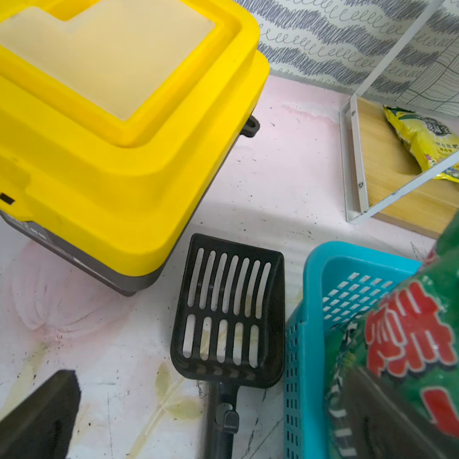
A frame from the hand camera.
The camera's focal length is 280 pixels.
<question>The black scoop at (x=227, y=311) — how far ahead of the fingertips along the approach axis?
A) 144 mm
B) 268 mm
C) 77 mm</question>
<answer>A</answer>
<question>gripper to the black scoop at (x=227, y=311): go left or go right?
A) right
B) left</question>
<answer>A</answer>
